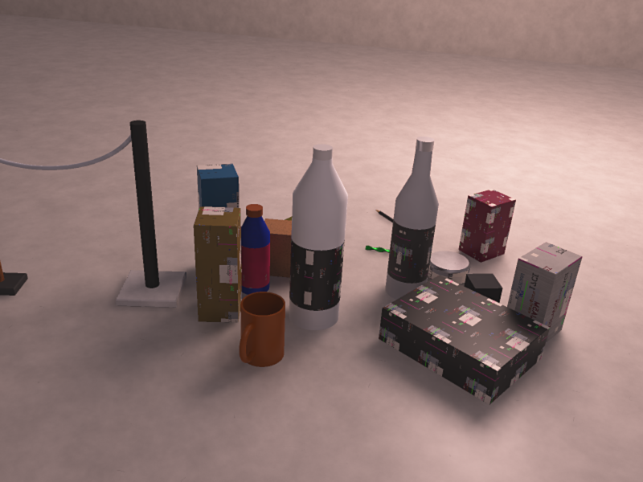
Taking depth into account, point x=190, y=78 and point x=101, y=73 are 37 centimetres apart.
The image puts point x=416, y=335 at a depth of 97 centimetres.
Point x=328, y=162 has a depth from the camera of 94 centimetres.
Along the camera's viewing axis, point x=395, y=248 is 111 centimetres out.
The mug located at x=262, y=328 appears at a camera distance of 92 centimetres.
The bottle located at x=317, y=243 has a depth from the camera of 97 centimetres.
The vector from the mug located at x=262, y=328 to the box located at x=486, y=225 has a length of 56 centimetres.
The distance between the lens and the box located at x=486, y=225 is 125 centimetres.
